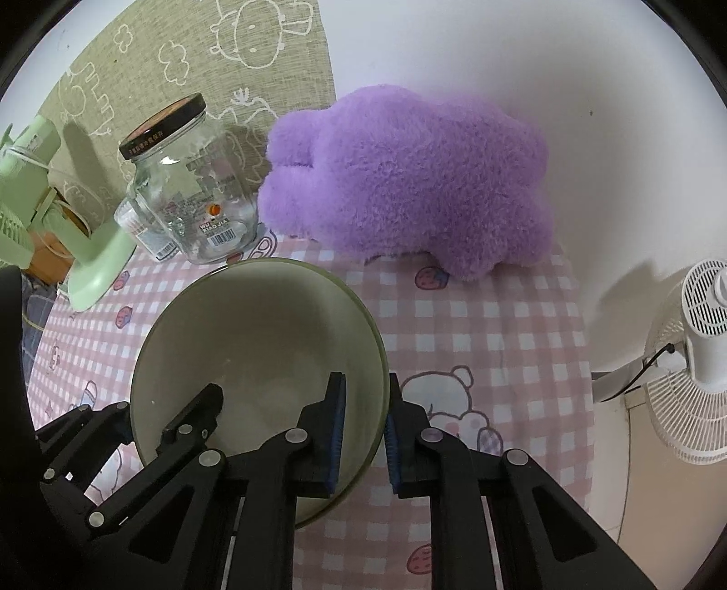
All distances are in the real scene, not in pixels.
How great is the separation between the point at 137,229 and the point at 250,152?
139mm

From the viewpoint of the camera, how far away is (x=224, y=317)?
14.6 cm

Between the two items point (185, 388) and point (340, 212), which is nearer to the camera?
point (185, 388)

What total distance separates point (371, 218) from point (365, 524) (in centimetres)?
18.6

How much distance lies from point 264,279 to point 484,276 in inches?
6.04

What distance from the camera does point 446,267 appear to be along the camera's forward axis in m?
0.189

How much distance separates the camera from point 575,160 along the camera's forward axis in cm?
18.2

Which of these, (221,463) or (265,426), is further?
(265,426)

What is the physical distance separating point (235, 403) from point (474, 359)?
0.151 metres

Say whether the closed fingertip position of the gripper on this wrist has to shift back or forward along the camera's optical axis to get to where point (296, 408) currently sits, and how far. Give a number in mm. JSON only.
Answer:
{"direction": "forward", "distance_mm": 20}

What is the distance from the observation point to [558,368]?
0.155 m

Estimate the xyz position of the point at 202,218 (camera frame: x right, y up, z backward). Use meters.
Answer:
(-0.122, 0.071, -0.183)

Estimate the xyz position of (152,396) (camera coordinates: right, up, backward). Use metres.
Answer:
(-0.109, -0.045, -0.112)

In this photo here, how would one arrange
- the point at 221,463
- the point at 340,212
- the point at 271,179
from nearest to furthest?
1. the point at 221,463
2. the point at 340,212
3. the point at 271,179

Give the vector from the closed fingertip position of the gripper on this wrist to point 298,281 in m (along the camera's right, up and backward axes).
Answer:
(-0.032, 0.051, -0.005)

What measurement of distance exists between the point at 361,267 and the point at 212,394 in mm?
136

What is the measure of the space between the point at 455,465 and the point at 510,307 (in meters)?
0.150

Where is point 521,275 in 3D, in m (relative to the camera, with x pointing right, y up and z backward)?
(0.125, 0.028, -0.192)

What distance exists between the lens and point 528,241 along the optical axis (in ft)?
0.532

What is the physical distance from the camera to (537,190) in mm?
152

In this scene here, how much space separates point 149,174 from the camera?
14.1cm

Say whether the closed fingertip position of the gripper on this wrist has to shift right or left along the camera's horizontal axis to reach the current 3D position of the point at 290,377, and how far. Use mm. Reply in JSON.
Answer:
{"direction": "left", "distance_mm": 41}

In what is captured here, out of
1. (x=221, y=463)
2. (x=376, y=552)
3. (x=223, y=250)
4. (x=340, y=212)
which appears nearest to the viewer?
(x=221, y=463)

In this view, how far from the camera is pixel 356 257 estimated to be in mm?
203

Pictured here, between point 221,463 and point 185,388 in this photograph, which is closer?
point 221,463

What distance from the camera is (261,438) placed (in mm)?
142

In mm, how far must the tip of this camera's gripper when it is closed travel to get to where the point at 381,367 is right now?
31
